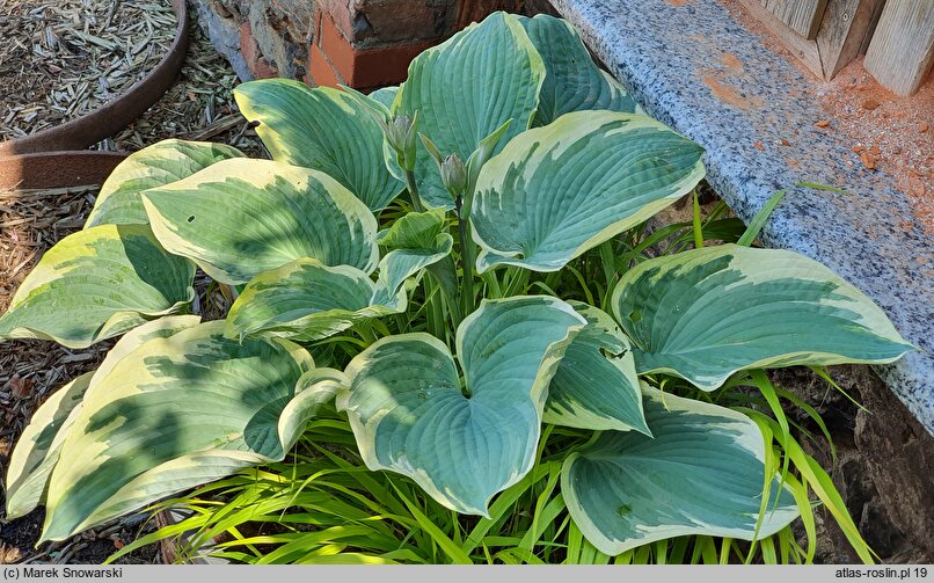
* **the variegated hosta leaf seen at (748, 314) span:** 0.25 metres
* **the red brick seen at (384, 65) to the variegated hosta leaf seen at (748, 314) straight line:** 0.69 metres
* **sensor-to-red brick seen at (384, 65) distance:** 1.62 metres
